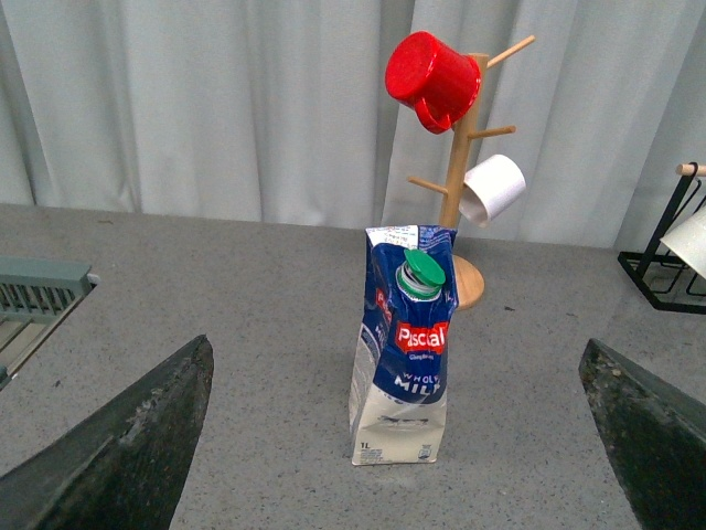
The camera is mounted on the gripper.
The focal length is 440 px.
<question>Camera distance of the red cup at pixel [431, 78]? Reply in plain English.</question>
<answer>About 40.2cm.</answer>
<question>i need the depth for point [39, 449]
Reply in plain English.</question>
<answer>Close to 37.3cm.</answer>
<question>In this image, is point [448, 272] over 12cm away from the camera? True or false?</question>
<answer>True.</answer>
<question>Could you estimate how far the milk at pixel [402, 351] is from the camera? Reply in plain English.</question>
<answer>28.5cm from the camera.</answer>
